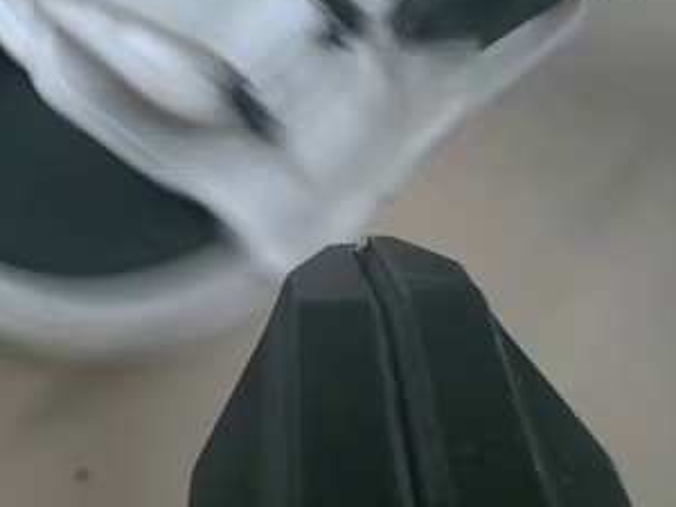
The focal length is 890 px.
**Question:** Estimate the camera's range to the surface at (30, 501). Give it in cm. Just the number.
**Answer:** 14.9

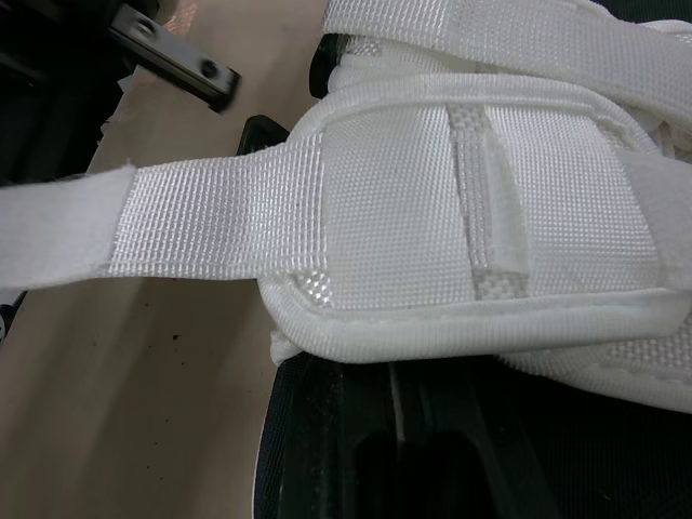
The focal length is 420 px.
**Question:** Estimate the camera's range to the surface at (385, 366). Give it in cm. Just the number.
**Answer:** 6.2

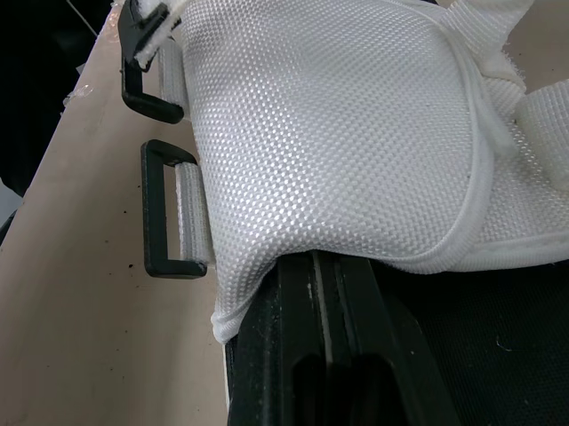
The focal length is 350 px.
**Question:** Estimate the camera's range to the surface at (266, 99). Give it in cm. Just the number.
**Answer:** 8.4

